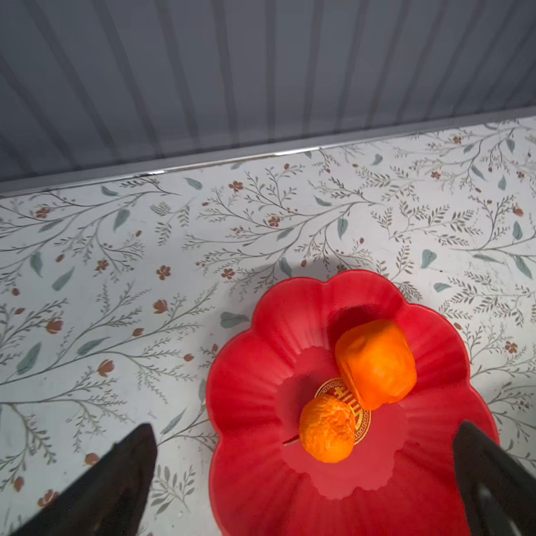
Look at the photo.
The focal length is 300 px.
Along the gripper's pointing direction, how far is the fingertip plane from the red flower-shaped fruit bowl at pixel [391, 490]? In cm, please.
9.9 centimetres
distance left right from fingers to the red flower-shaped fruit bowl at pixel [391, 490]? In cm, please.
right by 8.2 centimetres
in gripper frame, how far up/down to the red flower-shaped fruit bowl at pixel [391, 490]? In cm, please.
down by 20.5 centimetres
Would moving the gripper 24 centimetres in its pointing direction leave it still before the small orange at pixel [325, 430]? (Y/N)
N
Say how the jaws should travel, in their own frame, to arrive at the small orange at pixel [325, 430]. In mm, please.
right by 20 millimetres, down by 135 millimetres and forward by 104 millimetres
